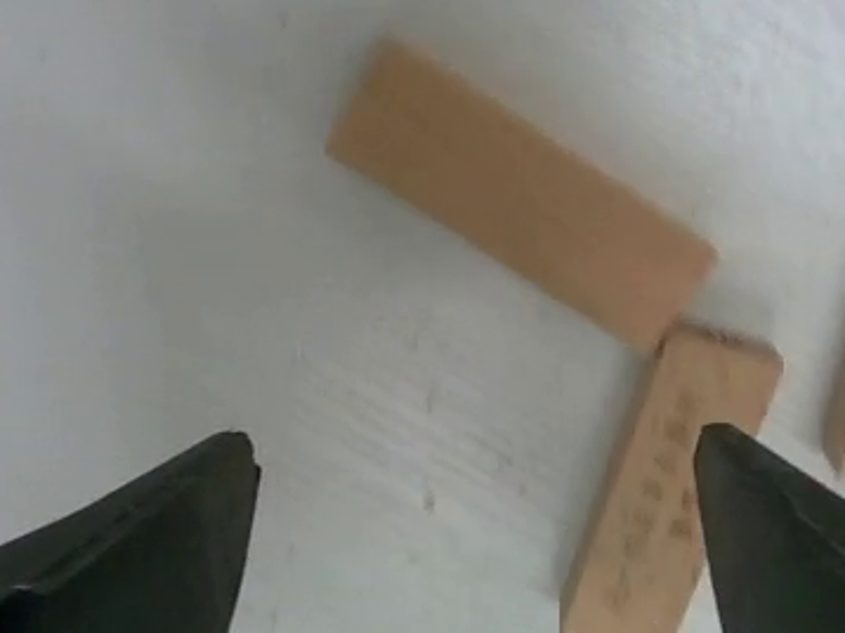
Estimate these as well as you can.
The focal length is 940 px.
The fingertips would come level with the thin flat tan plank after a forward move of 5 cm.
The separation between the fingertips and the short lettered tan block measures 6 cm.
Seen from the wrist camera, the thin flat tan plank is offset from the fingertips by 1 cm right.
